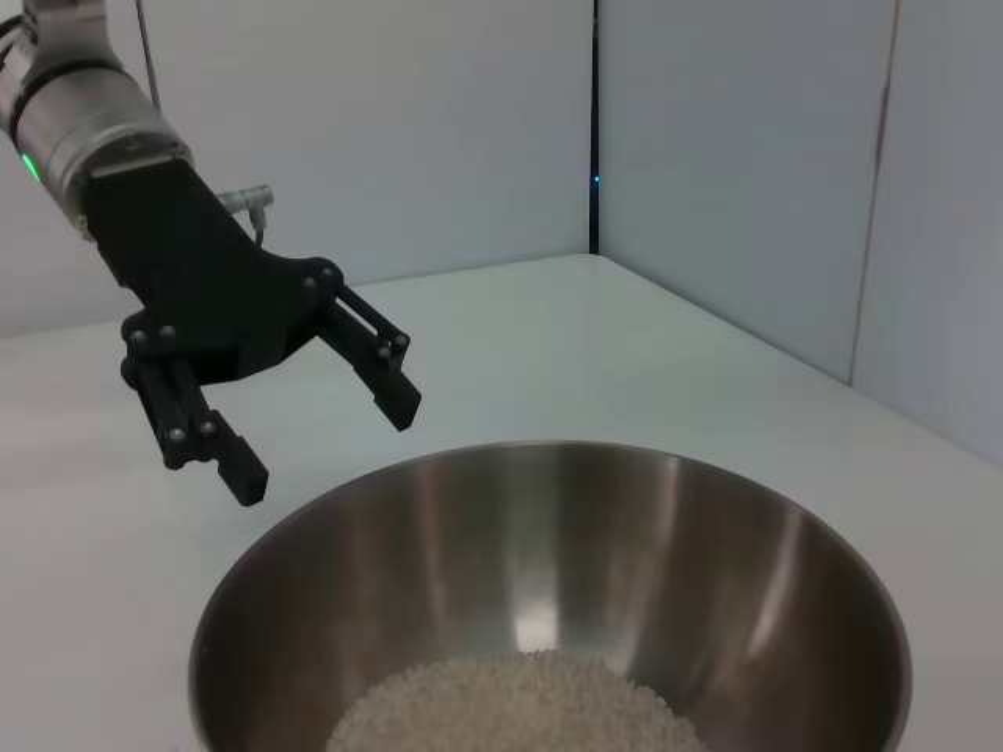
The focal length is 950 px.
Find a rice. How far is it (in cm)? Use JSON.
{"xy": [517, 707], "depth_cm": 37.2}
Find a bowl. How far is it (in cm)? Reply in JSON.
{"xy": [627, 535], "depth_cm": 40.4}
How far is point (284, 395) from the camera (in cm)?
67.4
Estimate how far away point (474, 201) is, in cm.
91.8
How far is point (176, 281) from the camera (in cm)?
36.2
